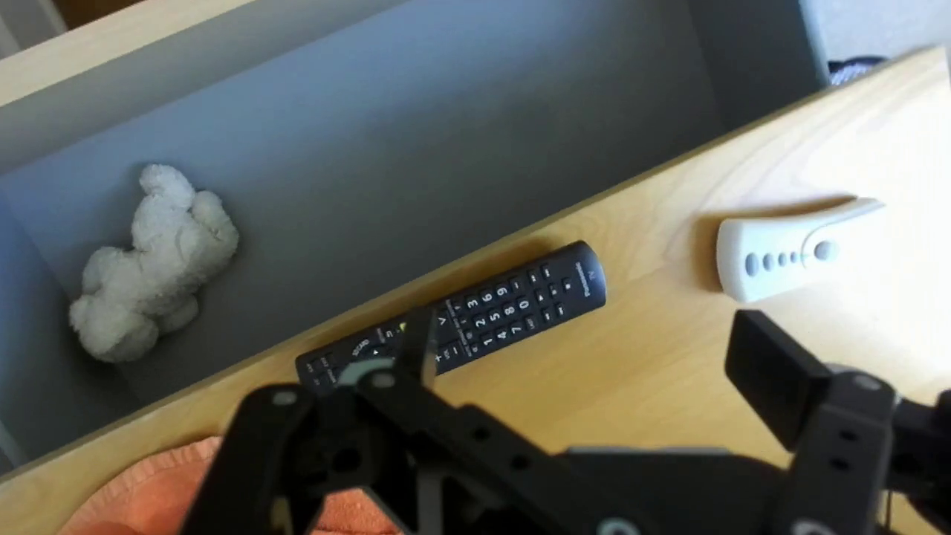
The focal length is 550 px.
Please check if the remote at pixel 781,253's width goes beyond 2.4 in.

no

